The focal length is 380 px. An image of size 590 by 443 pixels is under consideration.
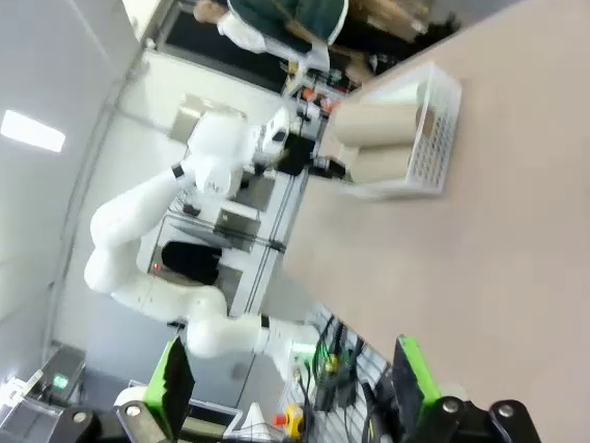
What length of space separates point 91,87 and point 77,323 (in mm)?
2592

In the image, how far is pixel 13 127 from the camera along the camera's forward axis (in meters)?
1.937

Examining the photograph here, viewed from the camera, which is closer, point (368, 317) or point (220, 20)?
point (368, 317)

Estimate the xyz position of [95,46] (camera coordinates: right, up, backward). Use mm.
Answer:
(-1707, 1524, -2688)

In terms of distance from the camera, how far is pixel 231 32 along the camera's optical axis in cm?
215.8

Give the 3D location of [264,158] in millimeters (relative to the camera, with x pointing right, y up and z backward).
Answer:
(-56, 118, -694)

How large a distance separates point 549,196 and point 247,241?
391.4 cm

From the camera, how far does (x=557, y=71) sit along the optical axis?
361 mm

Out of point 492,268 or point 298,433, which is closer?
point 492,268

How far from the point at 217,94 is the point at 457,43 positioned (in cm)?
375.6

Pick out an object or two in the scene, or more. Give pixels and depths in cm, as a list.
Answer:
- basket (423, 140): 51.6 cm
- counter (511, 239): 38.4 cm

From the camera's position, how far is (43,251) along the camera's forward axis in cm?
297.8

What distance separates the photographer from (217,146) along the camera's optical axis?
2.250 ft

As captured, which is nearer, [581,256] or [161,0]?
[581,256]

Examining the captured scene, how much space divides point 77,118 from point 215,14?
65.81 inches

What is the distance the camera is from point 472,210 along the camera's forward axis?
18.31 inches

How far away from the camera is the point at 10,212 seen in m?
2.231

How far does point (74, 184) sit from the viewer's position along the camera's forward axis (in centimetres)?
336.5
